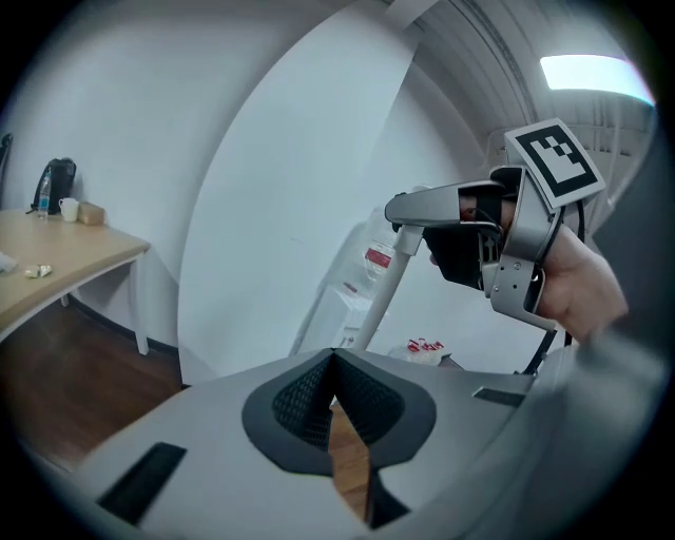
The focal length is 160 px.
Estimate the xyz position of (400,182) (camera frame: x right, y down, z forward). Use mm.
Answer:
(433, -545, 938)

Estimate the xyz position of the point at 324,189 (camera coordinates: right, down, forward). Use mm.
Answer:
(-39, -289, 568)

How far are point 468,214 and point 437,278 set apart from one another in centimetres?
158.2

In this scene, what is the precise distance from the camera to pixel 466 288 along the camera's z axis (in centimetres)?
175.1

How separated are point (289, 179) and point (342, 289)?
585 mm

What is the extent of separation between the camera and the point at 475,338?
275.9 cm

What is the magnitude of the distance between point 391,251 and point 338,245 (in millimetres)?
313

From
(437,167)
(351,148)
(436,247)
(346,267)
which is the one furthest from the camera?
(437,167)

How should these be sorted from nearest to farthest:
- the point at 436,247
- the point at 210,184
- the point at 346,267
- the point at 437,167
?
the point at 436,247, the point at 210,184, the point at 346,267, the point at 437,167

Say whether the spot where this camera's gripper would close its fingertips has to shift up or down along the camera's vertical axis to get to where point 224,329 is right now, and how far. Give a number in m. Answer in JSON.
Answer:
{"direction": "down", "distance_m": 0.221}

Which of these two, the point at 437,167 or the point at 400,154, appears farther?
the point at 437,167

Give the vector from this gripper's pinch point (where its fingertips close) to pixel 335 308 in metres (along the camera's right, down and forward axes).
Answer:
(-0.002, 0.169, 0.688)

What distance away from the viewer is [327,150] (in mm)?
527

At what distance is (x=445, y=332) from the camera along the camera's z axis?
186.5cm

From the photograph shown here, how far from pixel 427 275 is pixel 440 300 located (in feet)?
1.566

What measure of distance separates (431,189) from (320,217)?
512 mm

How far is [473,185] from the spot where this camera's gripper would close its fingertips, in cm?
15.2

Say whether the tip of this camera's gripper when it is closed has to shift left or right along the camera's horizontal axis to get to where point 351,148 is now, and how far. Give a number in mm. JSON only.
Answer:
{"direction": "right", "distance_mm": 61}

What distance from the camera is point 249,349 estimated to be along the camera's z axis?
0.637 meters

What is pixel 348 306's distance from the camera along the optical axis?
723mm

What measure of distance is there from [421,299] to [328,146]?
142.9 cm

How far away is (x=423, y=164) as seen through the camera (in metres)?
0.961

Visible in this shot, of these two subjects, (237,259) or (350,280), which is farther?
(350,280)

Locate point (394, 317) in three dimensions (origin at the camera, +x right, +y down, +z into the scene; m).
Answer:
(0.529, 0.463, 1.307)

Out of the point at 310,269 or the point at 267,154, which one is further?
the point at 310,269

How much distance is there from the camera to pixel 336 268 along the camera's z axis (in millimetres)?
905

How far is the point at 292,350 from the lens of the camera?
1009 millimetres
